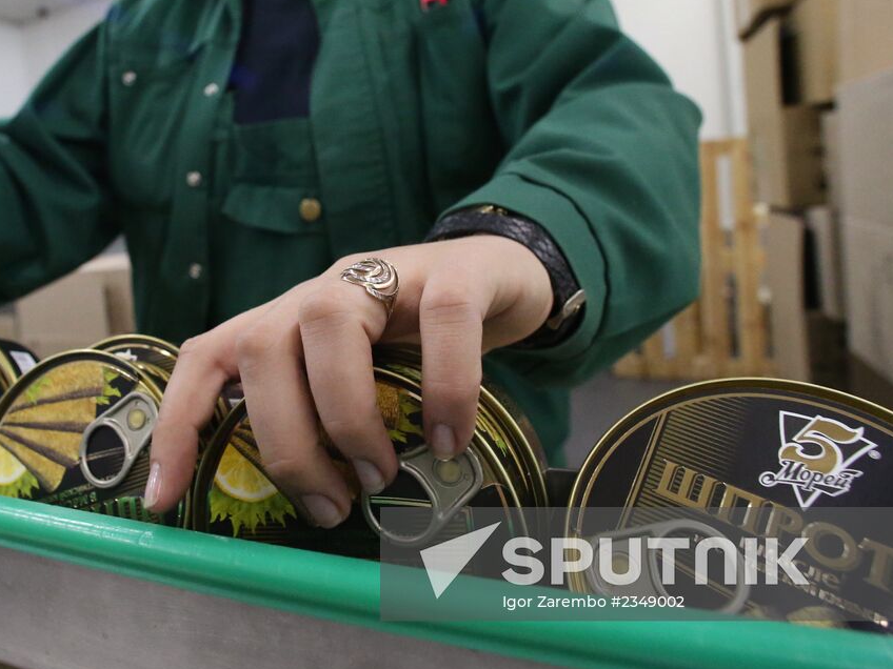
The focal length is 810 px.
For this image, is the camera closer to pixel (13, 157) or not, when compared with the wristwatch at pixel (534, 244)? nope
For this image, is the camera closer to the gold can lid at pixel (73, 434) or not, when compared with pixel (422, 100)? yep
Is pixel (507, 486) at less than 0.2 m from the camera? nope
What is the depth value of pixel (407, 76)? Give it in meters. 0.610 m
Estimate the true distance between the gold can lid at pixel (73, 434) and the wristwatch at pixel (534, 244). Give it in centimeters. 21.4 cm
